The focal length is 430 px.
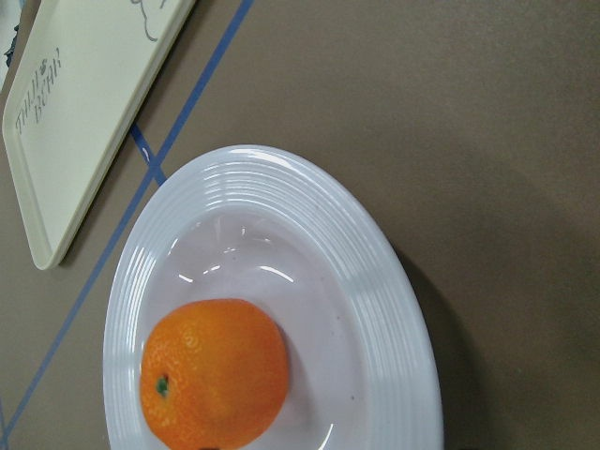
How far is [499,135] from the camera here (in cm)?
16.7

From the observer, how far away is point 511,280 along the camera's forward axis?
160mm

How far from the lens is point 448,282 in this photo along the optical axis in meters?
0.175

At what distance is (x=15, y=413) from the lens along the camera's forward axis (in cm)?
47.4

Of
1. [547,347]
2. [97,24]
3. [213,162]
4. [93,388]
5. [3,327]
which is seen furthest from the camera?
[3,327]

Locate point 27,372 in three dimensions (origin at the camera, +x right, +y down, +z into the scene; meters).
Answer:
(-0.291, 0.159, 0.459)

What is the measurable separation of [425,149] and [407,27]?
0.190 feet

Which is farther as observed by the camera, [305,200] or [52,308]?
[52,308]

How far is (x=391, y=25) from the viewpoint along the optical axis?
0.202 meters

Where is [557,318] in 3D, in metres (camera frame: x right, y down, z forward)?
(0.089, 0.033, 0.150)

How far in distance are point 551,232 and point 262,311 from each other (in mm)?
136

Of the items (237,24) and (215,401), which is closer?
(215,401)

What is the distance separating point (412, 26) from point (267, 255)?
12.8 cm

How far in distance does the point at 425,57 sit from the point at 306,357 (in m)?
0.148

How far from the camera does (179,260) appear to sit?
251 mm

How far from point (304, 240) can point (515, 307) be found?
0.085 m

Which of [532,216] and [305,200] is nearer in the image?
[532,216]

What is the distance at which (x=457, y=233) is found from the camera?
17.5cm

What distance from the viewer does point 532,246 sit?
156 mm

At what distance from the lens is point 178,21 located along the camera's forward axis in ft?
0.994

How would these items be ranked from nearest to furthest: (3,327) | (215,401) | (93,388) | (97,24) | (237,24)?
(215,401) → (237,24) → (93,388) → (97,24) → (3,327)

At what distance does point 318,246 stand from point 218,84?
155 mm

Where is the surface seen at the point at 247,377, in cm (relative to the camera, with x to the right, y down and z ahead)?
(-2.3, 6.6, 18.7)
